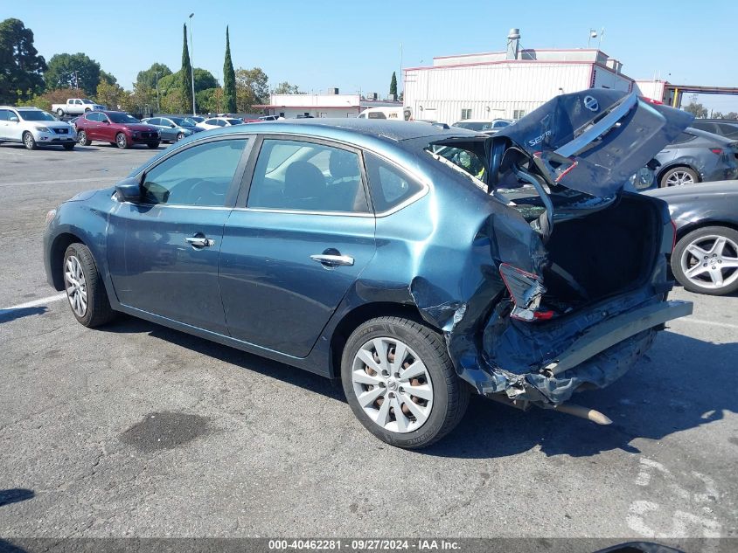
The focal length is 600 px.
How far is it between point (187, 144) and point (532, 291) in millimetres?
2698

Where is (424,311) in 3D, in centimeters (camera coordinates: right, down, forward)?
(28, 18, 303)

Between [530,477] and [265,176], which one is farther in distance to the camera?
[265,176]

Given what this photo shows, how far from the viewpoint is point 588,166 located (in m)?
3.14

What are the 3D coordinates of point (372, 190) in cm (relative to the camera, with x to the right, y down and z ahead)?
(2, -49, 340)

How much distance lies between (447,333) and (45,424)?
247 cm

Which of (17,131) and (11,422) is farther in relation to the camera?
(17,131)

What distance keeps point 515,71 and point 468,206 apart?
39613 mm

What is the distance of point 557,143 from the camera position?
324 centimetres

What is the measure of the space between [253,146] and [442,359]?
1920mm

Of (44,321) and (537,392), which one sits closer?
(537,392)

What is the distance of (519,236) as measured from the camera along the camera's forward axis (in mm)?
3147

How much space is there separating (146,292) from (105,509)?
1.91 meters

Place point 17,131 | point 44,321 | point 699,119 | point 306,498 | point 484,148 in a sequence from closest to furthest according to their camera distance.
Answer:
1. point 306,498
2. point 484,148
3. point 44,321
4. point 699,119
5. point 17,131

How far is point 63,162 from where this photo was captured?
20164 millimetres

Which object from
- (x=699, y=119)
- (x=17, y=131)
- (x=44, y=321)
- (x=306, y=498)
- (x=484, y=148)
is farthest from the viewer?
(x=17, y=131)

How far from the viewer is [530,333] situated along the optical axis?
3.43 m

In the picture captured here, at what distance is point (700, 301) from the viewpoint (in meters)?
6.00

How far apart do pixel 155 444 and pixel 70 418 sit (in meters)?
0.67

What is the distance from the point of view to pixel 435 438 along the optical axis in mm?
3213

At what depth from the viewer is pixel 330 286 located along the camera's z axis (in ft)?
11.1

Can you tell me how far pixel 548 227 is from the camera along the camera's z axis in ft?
10.7

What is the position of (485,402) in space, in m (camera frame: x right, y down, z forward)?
(0.76, 0.82, 3.91)
